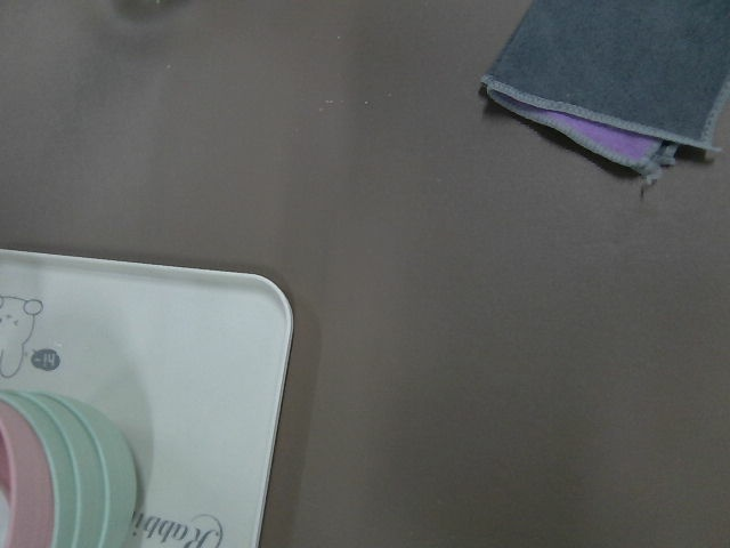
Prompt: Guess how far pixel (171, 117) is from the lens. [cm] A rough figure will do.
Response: It's 41 centimetres away.

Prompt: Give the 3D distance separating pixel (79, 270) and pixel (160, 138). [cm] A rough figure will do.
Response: Close to 12 centimetres.

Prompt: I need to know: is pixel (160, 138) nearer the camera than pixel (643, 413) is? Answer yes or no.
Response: No.

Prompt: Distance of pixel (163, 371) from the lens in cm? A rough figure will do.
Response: 37 centimetres.

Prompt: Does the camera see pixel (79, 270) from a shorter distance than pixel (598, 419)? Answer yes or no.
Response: No.

